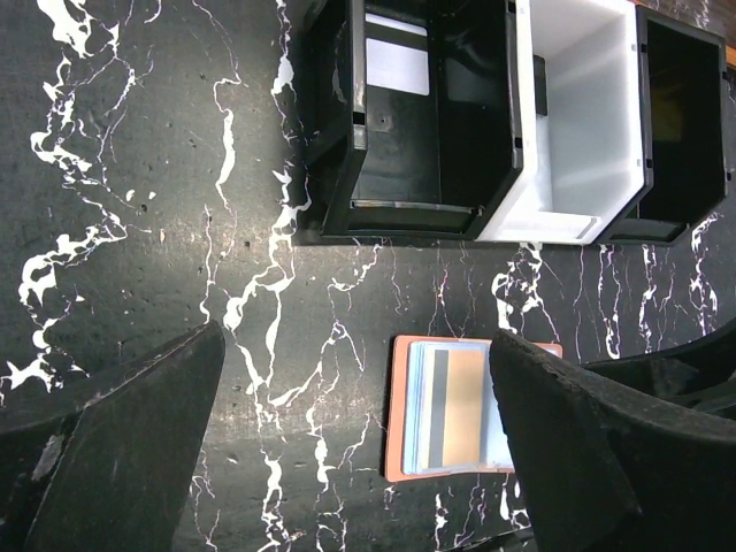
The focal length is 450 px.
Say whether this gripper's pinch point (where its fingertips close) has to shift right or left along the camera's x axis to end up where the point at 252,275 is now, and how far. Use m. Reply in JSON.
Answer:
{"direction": "left", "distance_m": 0.067}

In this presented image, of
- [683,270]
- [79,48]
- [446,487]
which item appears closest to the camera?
[79,48]

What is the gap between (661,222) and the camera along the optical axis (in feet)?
1.311

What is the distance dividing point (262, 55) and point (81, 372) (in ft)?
0.738

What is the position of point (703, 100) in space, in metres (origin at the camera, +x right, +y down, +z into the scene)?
(0.305, -0.159, 0.396)

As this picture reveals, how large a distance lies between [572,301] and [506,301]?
78 mm

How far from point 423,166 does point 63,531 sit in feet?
1.033

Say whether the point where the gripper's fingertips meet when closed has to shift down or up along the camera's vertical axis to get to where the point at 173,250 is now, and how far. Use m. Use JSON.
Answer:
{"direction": "up", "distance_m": 0.036}

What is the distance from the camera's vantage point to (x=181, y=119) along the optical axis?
0.275 meters

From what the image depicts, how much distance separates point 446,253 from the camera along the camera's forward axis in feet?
1.159

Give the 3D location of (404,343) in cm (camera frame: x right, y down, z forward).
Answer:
(3.2, 4.7, 32.8)

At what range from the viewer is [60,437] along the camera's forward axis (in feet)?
0.229

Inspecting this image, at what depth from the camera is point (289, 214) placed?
0.301m

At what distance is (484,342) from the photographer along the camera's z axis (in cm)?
36.1

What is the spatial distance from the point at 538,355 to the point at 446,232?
20.8 cm

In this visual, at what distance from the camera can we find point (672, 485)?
62mm

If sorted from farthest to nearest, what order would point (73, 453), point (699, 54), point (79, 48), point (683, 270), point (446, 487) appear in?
point (683, 270), point (699, 54), point (446, 487), point (79, 48), point (73, 453)

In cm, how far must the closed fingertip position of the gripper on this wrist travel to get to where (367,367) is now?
17.7

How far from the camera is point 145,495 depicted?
97 millimetres

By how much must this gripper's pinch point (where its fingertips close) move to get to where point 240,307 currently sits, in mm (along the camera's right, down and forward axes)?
(-73, -1, 136)

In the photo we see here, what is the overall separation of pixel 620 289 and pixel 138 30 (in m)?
0.453

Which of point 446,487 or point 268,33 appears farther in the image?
point 446,487

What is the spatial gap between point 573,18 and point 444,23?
0.100m

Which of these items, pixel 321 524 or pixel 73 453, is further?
pixel 321 524

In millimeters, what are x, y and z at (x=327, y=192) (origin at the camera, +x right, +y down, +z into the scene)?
(-21, -57, 296)

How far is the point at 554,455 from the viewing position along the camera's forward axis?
0.323 ft

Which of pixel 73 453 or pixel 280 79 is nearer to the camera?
pixel 73 453
